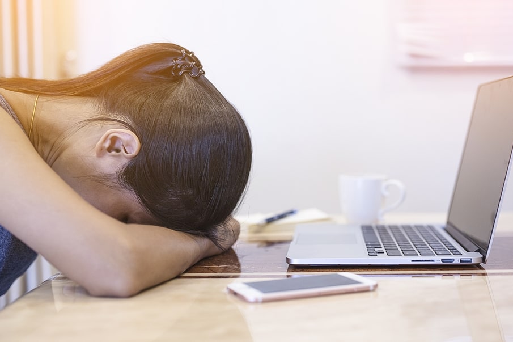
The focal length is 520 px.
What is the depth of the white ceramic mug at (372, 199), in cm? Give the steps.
Opposite edges: (338, 195), (406, 195)
Real size across the line of sight ≈ 14.6 cm
Apparent size = 406 − 338 = 68 px
Depth = focal length × real size / apparent size = 520 × 14.6 / 68 = 111.6 cm
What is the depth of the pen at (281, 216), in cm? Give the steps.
Opposite edges: (261, 223), (297, 210)
Real size across the line of sight ≈ 8.1 cm
Apparent size = √((297 − 261)² + (223 − 210)²) = 38 px
Depth = focal length × real size / apparent size = 520 × 8.1 / 38 = 110.8 cm
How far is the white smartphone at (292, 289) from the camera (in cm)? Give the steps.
Opposite edges: (233, 294), (374, 280)
Real size across the line of sight ≈ 15.3 cm
Apparent size = √((374 − 233)² + (294 − 280)²) = 142 px
Depth = focal length × real size / apparent size = 520 × 15.3 / 142 = 56.0 cm
